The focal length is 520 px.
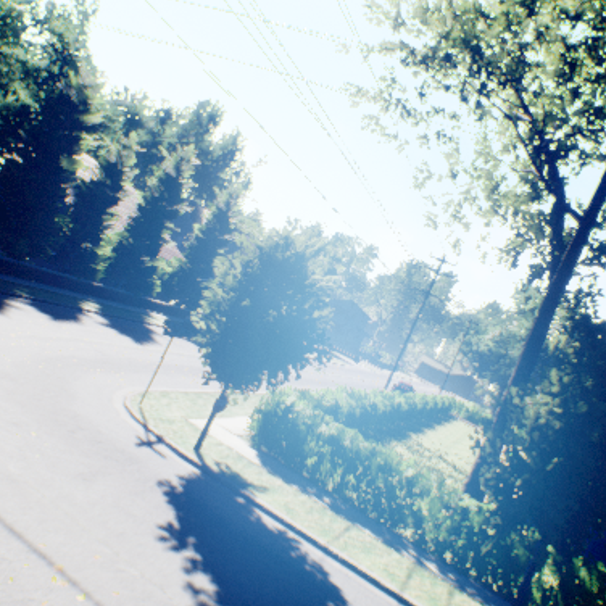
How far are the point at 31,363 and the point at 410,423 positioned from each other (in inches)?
1149

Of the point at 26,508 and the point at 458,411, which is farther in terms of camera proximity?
the point at 458,411

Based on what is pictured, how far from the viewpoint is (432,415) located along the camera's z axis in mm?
49932

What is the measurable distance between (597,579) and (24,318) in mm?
19270

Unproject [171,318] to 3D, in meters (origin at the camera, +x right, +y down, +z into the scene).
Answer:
(-8.71, 0.95, 35.56)

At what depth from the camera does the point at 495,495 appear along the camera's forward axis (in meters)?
10.6

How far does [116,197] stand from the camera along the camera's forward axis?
29517 mm

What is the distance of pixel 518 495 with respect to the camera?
10566 mm

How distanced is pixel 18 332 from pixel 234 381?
307 inches

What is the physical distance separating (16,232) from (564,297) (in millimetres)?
24483

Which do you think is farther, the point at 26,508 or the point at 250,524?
the point at 250,524

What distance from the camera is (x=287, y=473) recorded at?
15.0m

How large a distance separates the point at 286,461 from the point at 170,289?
25.9m

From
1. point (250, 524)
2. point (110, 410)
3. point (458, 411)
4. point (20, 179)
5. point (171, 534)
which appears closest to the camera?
point (171, 534)

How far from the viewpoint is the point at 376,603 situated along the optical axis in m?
10.1

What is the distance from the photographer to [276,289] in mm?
13163

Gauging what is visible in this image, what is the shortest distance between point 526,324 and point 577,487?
231 feet

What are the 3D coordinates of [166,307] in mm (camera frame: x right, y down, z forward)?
(-9155, 195, 35994)

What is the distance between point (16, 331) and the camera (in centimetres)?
1720

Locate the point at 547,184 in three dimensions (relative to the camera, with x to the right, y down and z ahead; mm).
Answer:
(7800, -3782, 15729)

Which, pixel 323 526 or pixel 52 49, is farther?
pixel 52 49

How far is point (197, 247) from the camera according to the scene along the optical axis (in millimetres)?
39622

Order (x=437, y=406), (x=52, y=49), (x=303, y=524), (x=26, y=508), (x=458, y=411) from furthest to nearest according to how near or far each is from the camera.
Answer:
(x=458, y=411)
(x=437, y=406)
(x=52, y=49)
(x=303, y=524)
(x=26, y=508)
